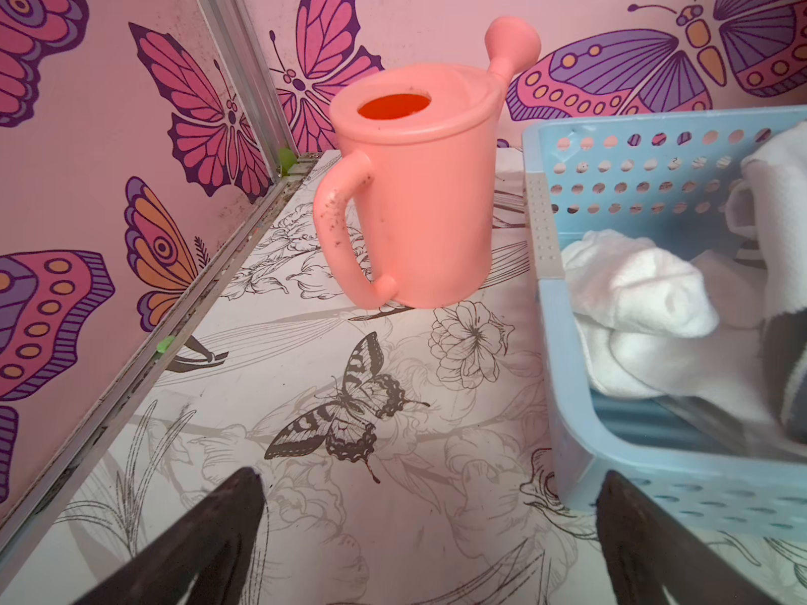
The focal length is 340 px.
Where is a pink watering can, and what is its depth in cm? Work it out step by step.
Location: (416, 200)
Edges: (338, 140), (494, 175)
Size in pixels = √((494 − 338)² + (175 − 140)²) = 160 px
Physical size ≈ 8.8 cm
Depth = focal length × physical size / size in pixels = 340 × 8.8 / 160 = 18.7 cm
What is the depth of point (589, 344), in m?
0.17
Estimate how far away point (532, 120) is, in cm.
39.5
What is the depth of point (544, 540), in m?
0.15
